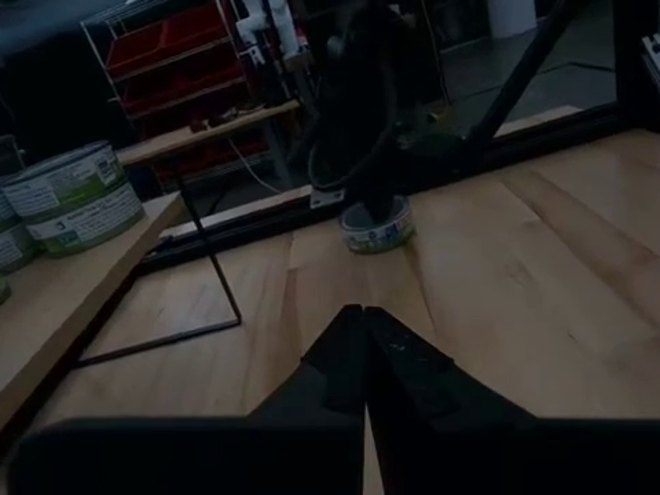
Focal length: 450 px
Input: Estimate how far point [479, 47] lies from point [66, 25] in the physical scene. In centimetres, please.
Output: 338.4 cm
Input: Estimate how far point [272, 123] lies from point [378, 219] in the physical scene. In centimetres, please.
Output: 234.7 cm
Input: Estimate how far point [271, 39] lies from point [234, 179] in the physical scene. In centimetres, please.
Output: 122.7 cm
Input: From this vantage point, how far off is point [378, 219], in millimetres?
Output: 471 mm
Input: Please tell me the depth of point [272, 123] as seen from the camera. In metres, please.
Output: 2.671 m
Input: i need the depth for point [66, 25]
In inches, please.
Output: 128.5 in
